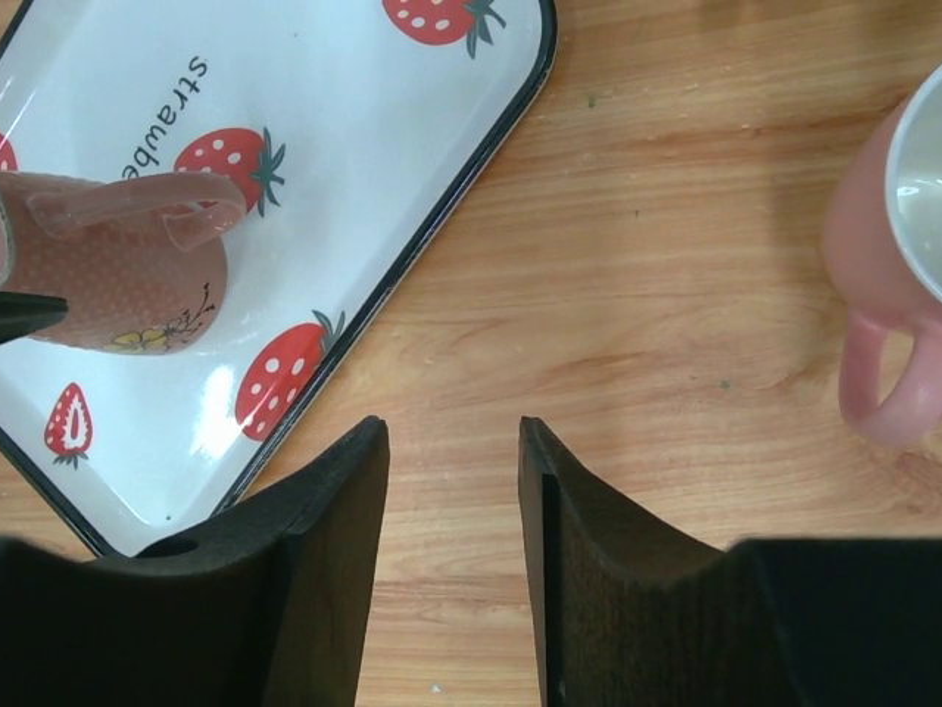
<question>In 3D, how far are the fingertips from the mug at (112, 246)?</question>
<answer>about 0.190 m</answer>
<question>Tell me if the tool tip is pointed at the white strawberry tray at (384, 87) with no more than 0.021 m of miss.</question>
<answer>no</answer>
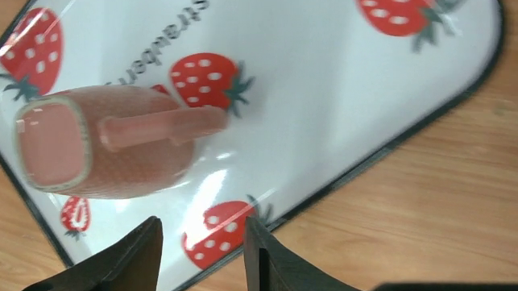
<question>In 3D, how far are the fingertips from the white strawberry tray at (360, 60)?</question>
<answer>about 0.156 m</answer>
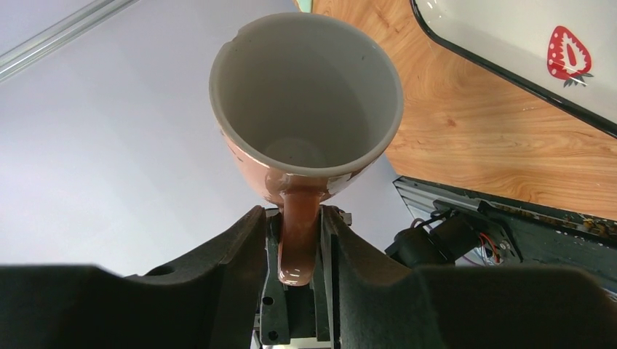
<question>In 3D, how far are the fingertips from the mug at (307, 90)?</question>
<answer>about 0.063 m</answer>
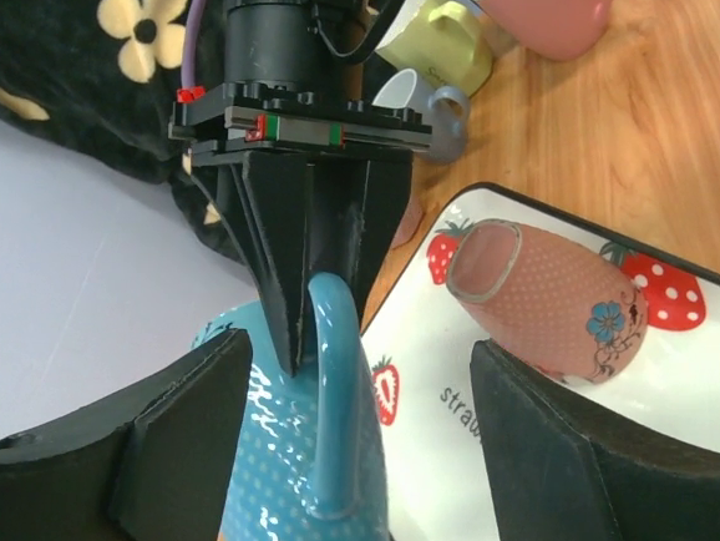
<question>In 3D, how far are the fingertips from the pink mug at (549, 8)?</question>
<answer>about 0.391 m</answer>
